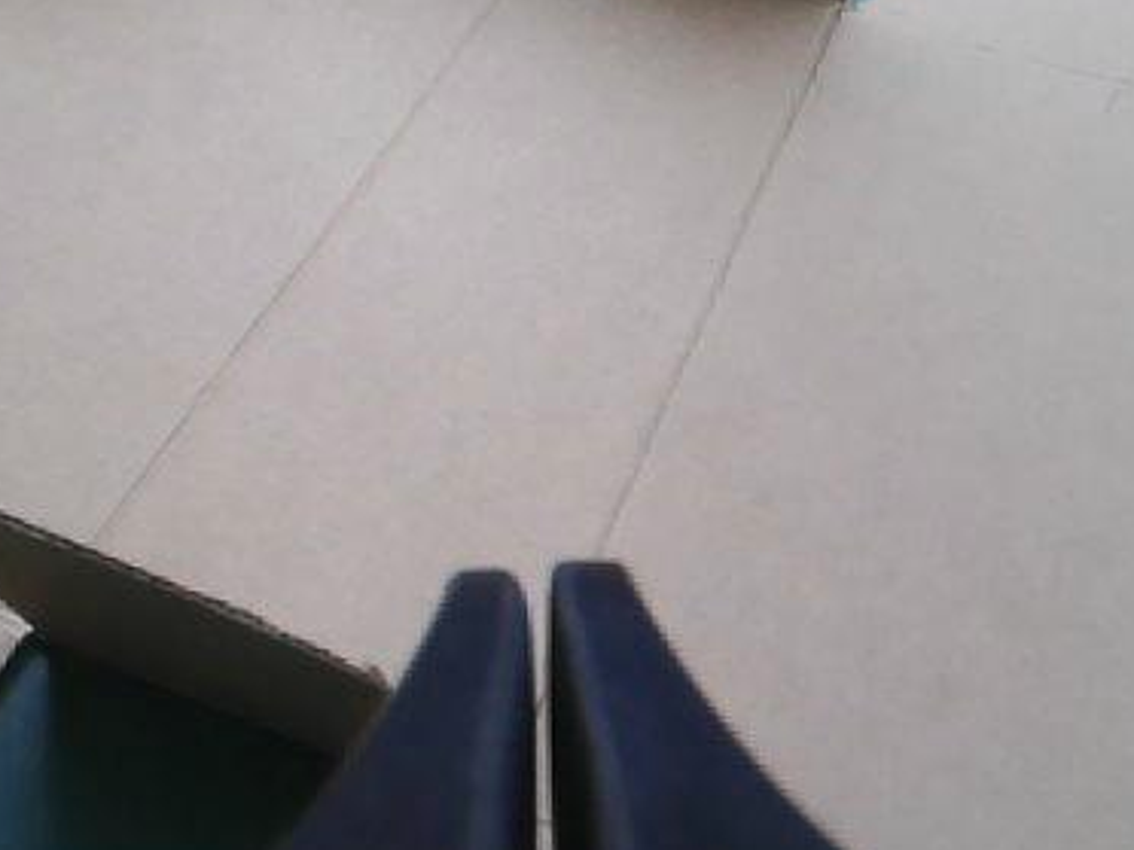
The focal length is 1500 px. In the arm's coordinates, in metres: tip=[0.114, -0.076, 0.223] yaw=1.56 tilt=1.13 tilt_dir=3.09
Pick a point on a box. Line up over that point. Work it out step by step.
Box: pixel (477, 233)
Going straight down, the gripper lands: below the picture
Error right in the picture ~ -0.001 m
Error up in the picture ~ 0.217 m
Picture right, in the arm's axes = (cos(yaw), sin(yaw)) = (cos(1.56), sin(1.56)) = (0.011, 1.000)
Picture up, in the arm's axes = (-sin(yaw), cos(yaw)) = (-1.000, 0.011)
Move = error right * picture right + error up * picture up = -0.001 * (0.011, 1.000) + 0.217 * (-1.000, 0.011) = (-0.217, 0.001) m
Target = tip + move = (0.114, -0.076) + (-0.217, 0.001) = (-0.103, -0.075) m
Distance to move = sqrt((-0.217)**2 + 0.001**2) = 0.217 m
Lined up before moving (within 0.02 m)? 0.217 >= 0.02, so no
